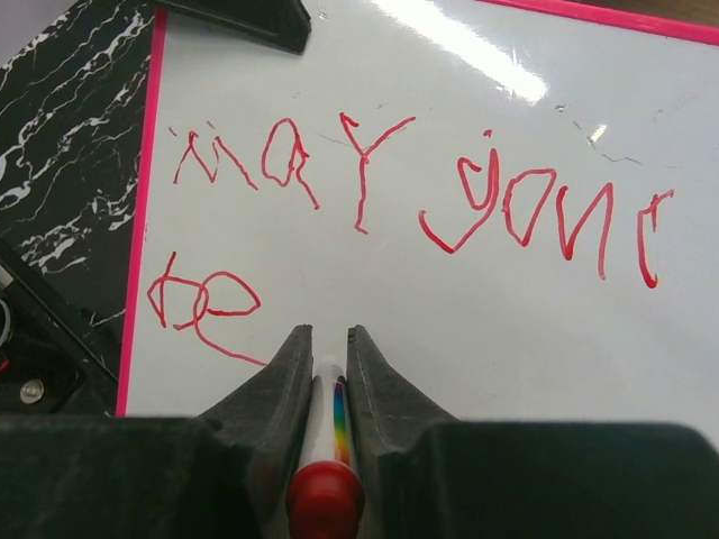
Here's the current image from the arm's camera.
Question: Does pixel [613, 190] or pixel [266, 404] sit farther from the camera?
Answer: pixel [613, 190]

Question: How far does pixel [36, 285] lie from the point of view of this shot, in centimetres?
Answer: ~41.1 cm

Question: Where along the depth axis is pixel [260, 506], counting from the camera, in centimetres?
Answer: ~5.5 cm

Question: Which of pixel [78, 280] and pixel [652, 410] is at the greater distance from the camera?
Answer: pixel [78, 280]

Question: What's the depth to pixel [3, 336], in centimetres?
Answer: ~37.4 cm

